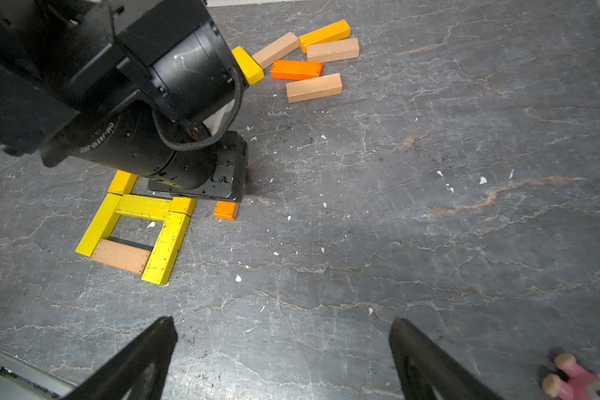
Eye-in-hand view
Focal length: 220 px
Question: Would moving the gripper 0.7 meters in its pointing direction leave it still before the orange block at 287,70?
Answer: no

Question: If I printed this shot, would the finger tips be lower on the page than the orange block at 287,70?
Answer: yes

